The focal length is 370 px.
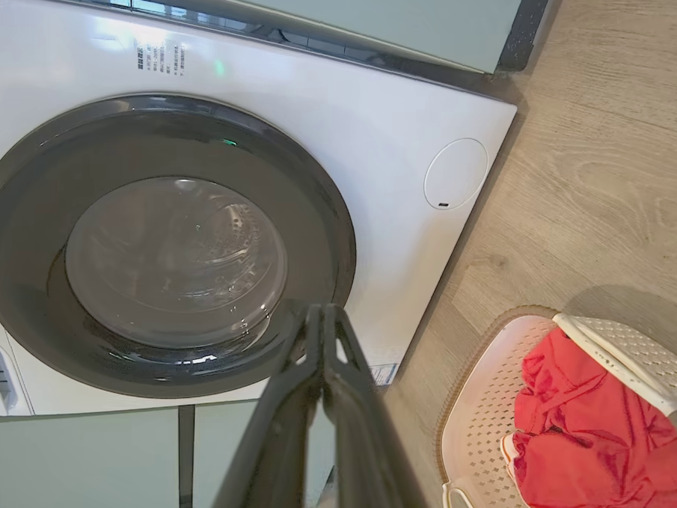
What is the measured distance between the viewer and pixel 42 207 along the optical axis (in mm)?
417

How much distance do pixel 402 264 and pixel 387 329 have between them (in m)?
0.16

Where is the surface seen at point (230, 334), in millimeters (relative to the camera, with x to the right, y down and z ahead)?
(-185, 136, 619)

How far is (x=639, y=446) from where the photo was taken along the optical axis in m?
0.36

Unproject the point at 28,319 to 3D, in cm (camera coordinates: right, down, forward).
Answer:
(-42.6, 9.0, 47.4)

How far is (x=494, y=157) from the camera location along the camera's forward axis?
0.59m

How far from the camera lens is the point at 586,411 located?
39.8cm

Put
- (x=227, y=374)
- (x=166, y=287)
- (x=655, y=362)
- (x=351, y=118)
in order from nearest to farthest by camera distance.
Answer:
(x=655, y=362), (x=351, y=118), (x=166, y=287), (x=227, y=374)

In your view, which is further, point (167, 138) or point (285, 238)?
point (285, 238)

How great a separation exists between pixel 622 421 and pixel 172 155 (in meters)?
0.56

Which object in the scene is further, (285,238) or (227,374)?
(227,374)

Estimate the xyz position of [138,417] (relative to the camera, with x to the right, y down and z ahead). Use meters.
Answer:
(-0.373, 0.304, 0.663)

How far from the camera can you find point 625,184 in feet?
1.47

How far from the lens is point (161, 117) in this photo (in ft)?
1.26

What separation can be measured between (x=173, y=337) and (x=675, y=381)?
2.043ft

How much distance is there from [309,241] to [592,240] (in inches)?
14.53

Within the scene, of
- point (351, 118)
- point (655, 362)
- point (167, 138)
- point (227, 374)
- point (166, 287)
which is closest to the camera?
point (655, 362)

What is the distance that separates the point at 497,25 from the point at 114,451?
0.98 meters

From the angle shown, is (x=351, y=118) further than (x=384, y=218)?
No

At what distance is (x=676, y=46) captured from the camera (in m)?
0.40

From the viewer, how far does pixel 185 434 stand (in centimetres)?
73.2

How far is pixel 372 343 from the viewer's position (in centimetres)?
74.8

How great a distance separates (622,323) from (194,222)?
553 millimetres
